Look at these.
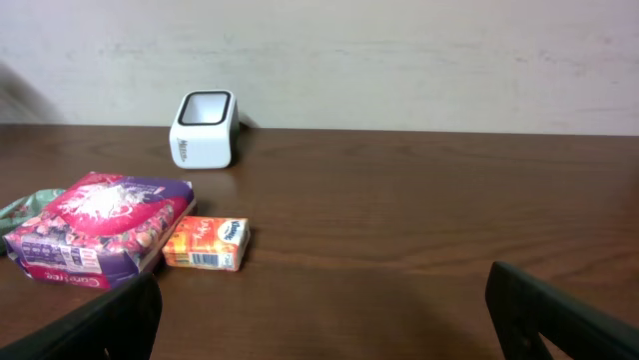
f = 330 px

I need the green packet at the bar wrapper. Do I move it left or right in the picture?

right

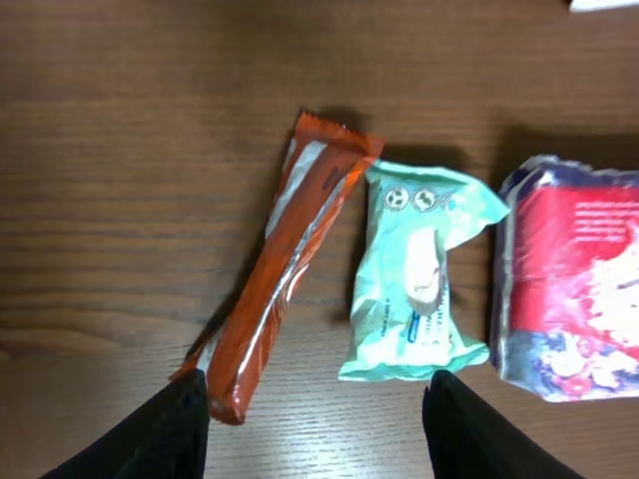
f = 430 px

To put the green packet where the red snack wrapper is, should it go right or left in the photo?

left

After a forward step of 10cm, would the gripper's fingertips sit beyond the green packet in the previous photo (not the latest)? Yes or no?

No

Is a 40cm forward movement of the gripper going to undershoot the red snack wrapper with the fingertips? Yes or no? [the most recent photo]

No

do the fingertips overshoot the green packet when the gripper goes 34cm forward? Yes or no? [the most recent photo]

Yes

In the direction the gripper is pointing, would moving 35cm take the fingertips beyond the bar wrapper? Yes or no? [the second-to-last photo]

Yes

